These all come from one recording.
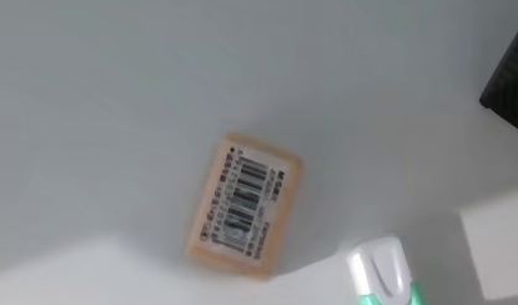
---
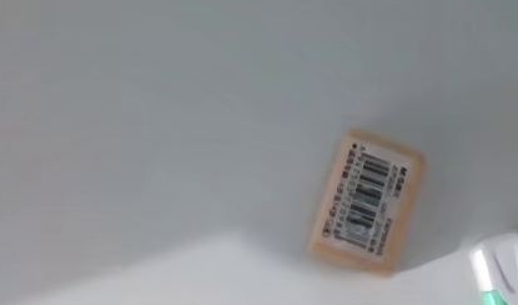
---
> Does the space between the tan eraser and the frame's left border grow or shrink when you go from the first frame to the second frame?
grow
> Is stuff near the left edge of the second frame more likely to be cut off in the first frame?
yes
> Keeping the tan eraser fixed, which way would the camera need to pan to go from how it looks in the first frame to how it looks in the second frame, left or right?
left
